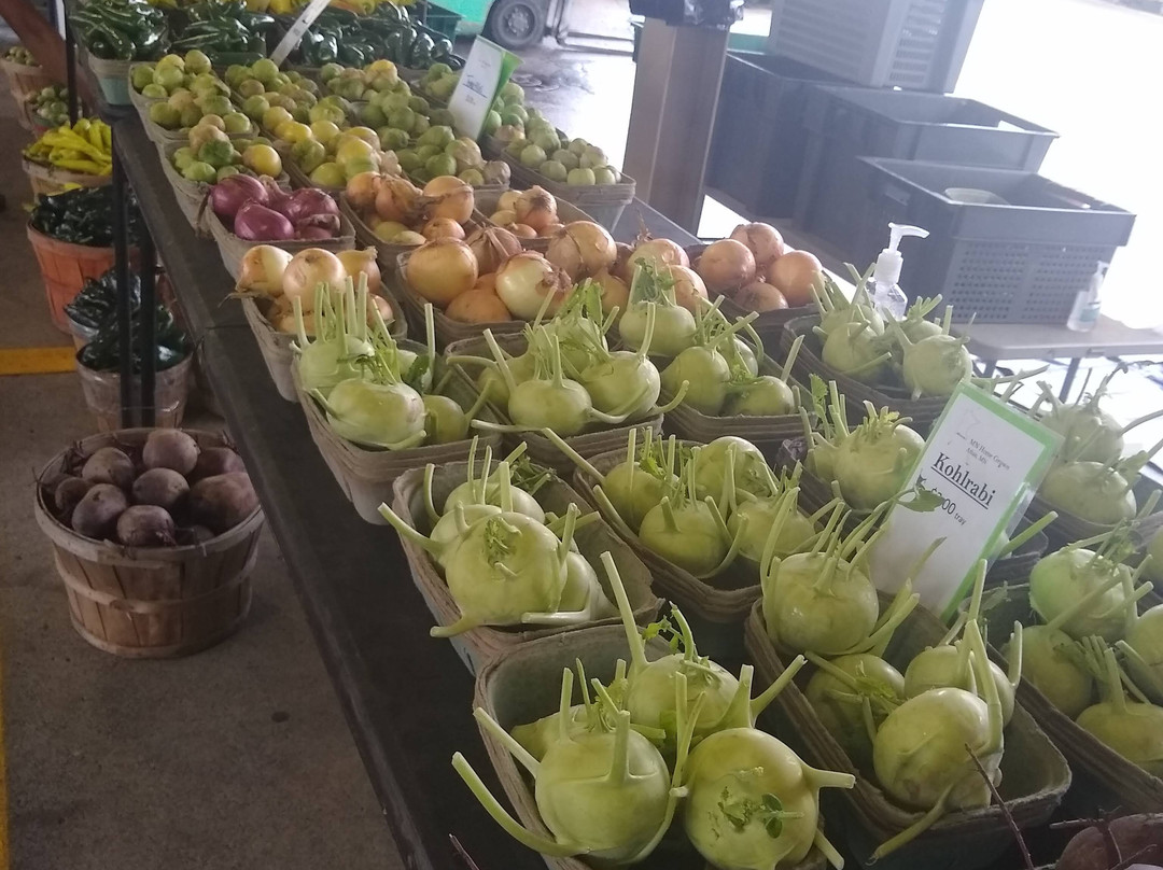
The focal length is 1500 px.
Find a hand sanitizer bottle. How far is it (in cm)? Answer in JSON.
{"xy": [891, 272], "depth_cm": 193.1}
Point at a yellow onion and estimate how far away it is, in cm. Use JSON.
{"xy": [531, 285], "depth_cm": 175.7}
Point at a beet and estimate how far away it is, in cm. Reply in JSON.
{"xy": [222, 501], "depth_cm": 222.2}
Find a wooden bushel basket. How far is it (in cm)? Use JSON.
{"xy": [150, 576], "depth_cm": 216.3}
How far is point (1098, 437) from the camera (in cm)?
153.0
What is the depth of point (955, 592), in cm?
137.2
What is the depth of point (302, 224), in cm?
190.9
